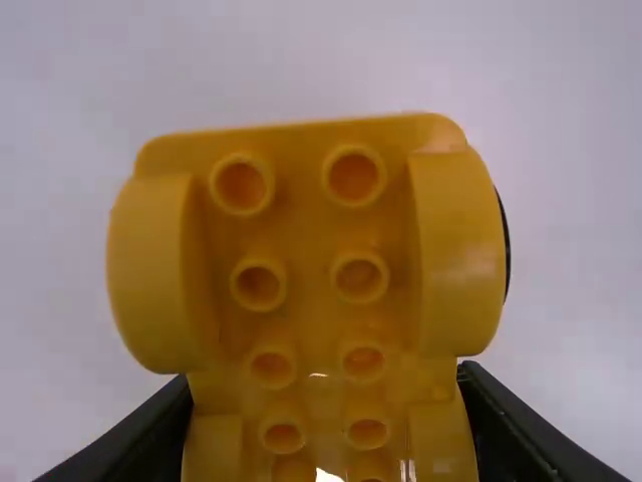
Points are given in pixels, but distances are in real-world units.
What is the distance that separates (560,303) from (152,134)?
0.230 meters

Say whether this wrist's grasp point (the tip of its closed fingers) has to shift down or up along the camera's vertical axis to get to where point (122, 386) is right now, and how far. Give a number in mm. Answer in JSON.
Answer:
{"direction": "down", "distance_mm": 52}

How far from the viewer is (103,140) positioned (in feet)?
0.659

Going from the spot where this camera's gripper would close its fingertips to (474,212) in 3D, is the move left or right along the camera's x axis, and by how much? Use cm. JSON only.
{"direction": "right", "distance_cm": 1.9}

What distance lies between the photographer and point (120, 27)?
7.34 inches

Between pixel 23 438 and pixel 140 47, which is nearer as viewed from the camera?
pixel 140 47

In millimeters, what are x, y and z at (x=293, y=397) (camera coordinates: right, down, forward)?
(-7, 27, 71)

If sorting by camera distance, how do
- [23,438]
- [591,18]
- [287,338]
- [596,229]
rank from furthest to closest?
[23,438], [596,229], [591,18], [287,338]

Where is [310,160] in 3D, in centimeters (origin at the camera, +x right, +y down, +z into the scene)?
(-0.3, -1.3, 6.0)

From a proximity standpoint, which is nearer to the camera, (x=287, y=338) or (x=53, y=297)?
(x=287, y=338)

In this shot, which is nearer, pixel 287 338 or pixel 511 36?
pixel 287 338

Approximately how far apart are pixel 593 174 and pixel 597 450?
16.3 centimetres

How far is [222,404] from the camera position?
0.234 feet

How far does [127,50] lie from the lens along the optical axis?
0.619 ft

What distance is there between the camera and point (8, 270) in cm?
22.4

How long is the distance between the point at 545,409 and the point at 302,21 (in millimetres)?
244

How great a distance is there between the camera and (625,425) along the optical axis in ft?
0.730

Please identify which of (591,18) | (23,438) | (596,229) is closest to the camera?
(591,18)

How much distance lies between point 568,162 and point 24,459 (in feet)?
1.228

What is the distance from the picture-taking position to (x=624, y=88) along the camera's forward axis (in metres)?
0.178

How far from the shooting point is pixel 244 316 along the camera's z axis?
6.6 cm

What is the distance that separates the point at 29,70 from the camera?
195 millimetres

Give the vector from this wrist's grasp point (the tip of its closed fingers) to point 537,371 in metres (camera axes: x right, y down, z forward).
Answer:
(0.116, 0.036, 0.123)

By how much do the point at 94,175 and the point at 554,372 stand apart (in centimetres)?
27.2

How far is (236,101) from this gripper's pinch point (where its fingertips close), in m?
0.150

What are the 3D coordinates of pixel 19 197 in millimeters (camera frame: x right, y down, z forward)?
(-170, -26, 212)

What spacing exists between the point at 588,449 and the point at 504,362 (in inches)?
3.10
